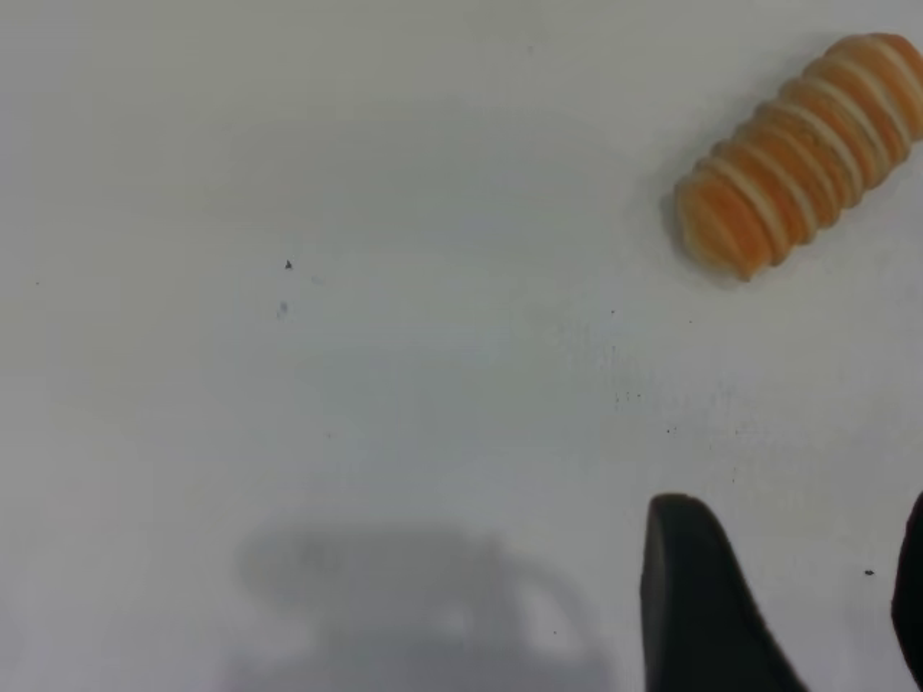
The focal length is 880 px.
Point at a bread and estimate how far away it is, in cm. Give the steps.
Position in the image: (838, 129)
Edge pixels: (763, 104), (850, 206)
Size in pixels = √((850 - 763)² + (206 - 104)²) = 134 px
True size ≈ 6.2 cm
Depth = focal length · true size / size in pixels = 880 · 6.2 / 134 = 40.7 cm
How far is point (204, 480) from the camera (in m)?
0.391
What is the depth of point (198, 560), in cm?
38.3
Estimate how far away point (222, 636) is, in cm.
37.6
